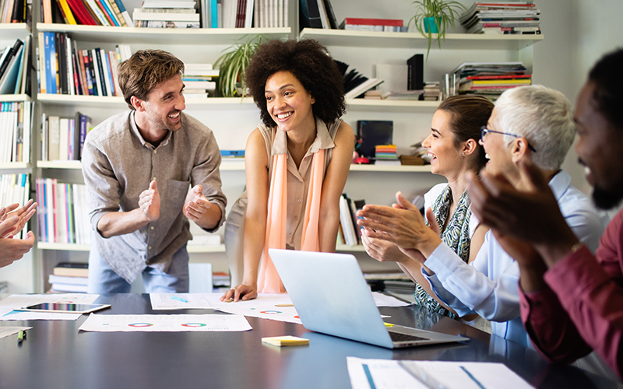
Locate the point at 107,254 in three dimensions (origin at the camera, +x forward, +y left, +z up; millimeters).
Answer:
(2080, 908, -268)

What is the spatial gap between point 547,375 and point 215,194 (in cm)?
151

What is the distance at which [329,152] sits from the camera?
6.64 ft

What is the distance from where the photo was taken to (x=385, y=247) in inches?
52.2

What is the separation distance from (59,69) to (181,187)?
1.43 m

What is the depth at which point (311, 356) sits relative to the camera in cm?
89

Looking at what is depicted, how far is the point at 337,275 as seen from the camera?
0.93 m

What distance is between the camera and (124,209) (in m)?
2.09

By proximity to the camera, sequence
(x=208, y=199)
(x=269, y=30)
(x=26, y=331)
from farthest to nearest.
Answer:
(x=269, y=30), (x=208, y=199), (x=26, y=331)

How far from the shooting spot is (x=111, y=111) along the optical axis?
10.1ft

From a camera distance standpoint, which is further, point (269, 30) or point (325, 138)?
point (269, 30)

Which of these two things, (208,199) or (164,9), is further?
(164,9)

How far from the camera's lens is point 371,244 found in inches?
52.7

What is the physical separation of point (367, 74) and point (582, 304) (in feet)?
8.93

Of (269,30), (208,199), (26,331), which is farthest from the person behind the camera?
(269,30)

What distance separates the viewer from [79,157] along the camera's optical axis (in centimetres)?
289

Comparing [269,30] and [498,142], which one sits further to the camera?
[269,30]

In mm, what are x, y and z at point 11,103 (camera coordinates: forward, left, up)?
(2855, 1831, 553)

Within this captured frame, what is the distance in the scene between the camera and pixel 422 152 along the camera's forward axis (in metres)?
2.99

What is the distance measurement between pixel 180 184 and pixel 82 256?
58.4 inches

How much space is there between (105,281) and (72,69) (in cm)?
146

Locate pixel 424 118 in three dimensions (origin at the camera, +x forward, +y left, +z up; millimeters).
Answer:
(3201, -775, 519)

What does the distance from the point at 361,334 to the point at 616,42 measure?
2.67m
